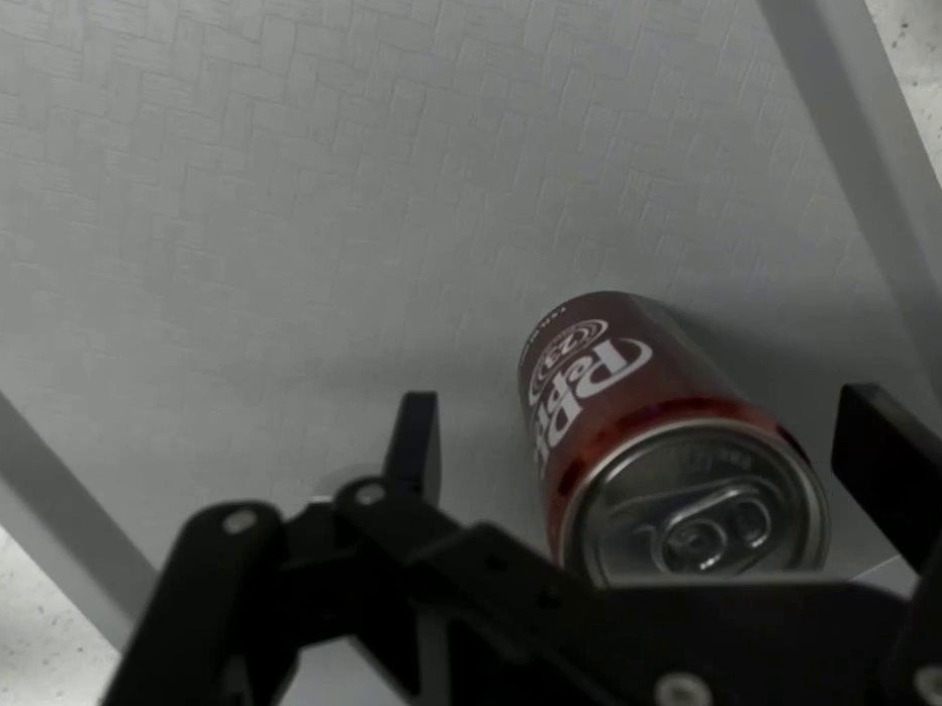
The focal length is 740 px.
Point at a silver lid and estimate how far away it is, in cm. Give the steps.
Position in the image: (700, 505)
Edge pixels: (566, 512), (818, 488)
Size in the image = sqrt((818 - 566)**2 + (512 - 488)**2) = 253 px
Real size ~ 5.0 cm
Distance from the camera = focal length * real size / size in the image = 740 * 5.0 / 253 = 14.6 cm
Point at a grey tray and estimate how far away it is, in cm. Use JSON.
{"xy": [238, 207], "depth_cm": 22.7}
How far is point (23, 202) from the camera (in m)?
0.225
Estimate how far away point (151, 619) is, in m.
0.086
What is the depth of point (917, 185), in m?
0.218
